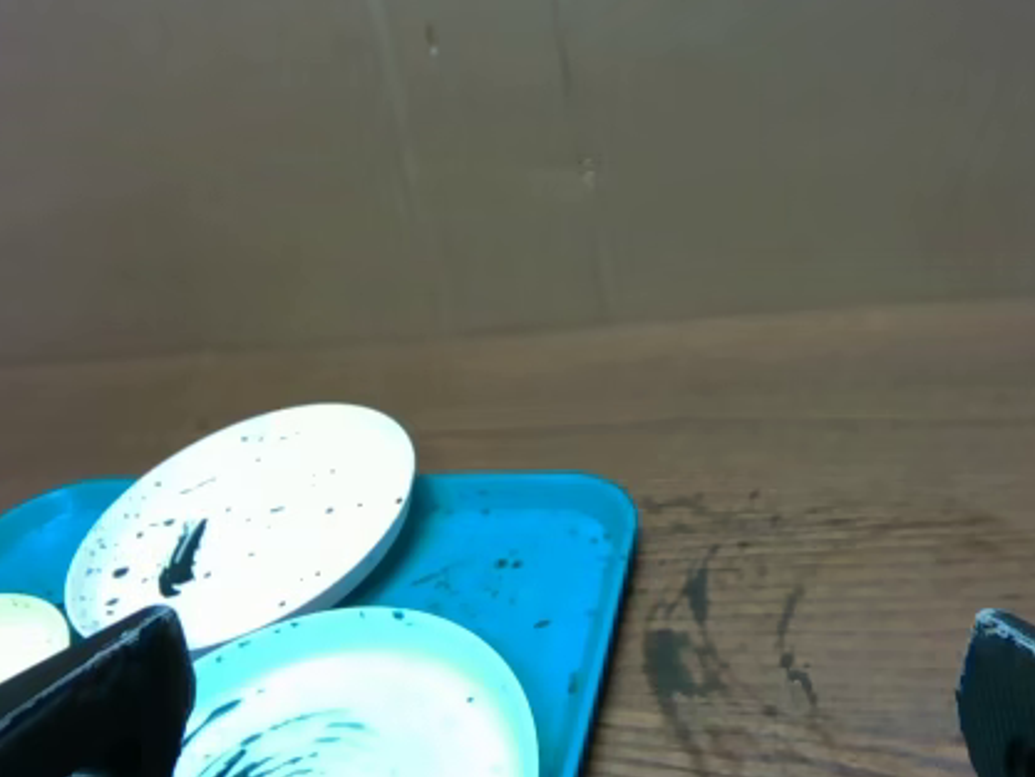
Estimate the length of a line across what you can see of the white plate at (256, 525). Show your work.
True span ≈ 18.3 cm
Opposite edges: (64, 588), (412, 470)
Span in the image = sqrt((412 - 64)^2 + (588 - 470)^2) = 367 px
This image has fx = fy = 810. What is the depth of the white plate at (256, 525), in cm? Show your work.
Depth = focal length * true span / span in the image = 810 * 18.3 / 367 = 40.4 cm
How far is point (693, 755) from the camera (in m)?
0.282
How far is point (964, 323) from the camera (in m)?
0.526
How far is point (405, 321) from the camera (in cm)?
69.3
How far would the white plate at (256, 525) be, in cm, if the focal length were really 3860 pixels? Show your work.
Depth = focal length * true span / span in the image = 3860 * 18.3 / 367 = 192.5 cm
